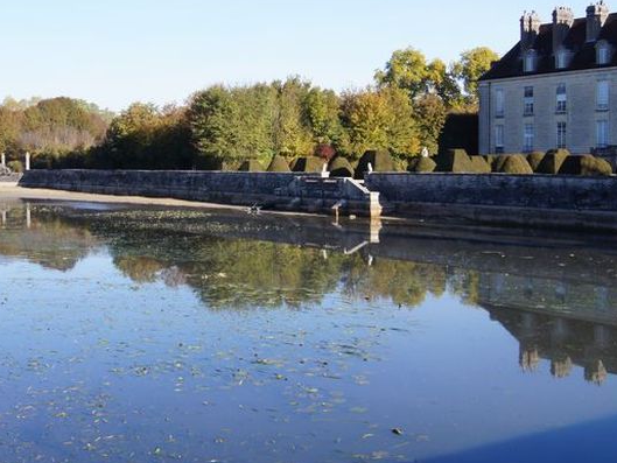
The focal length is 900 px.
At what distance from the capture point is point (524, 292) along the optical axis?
50.2 feet

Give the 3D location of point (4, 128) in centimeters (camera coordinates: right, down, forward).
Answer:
(-2621, -880, 7528)

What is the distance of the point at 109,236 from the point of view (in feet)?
82.5

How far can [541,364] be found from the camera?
1011 centimetres

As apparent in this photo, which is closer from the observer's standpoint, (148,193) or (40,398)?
(40,398)

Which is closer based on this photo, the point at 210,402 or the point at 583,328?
the point at 210,402

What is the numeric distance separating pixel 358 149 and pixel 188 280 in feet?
107

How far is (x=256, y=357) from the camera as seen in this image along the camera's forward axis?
32.5ft

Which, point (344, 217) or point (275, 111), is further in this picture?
point (275, 111)

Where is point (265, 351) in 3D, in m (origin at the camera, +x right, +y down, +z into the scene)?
(-0.49, 1.35, 10.22)

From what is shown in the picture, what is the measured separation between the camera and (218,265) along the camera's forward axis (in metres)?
18.3

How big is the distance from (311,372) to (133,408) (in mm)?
2117

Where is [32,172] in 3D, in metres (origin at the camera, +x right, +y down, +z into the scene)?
(-19.89, -4.26, 63.24)

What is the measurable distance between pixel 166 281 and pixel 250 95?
34.1 meters

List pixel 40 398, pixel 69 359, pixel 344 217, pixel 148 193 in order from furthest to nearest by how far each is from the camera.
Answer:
pixel 148 193 → pixel 344 217 → pixel 69 359 → pixel 40 398

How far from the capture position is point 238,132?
154 feet

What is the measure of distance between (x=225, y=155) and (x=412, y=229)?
19.7m

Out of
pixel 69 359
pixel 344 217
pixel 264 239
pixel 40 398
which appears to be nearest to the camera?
pixel 40 398

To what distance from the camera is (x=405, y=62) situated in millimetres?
69588

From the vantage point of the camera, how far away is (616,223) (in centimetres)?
2676

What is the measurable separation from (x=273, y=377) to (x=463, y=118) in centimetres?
4762

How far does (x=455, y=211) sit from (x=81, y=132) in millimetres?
51692

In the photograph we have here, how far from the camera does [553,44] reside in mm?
49243
